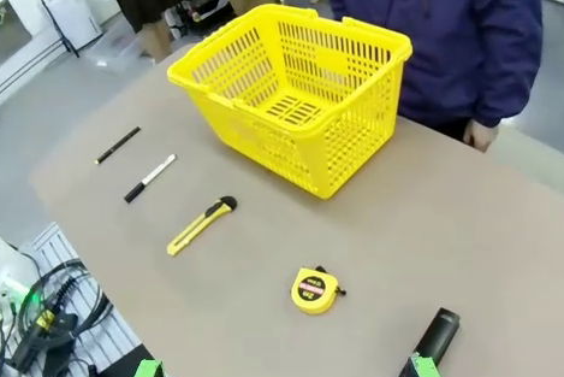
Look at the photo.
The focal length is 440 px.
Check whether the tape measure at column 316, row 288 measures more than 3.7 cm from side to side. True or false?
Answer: True.
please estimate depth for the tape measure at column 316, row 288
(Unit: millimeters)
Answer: 592 mm.
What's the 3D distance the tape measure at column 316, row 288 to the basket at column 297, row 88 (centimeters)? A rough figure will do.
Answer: 46 cm.
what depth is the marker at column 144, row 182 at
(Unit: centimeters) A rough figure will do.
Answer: 84 cm.
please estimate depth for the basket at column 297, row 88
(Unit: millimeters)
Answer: 868 mm.
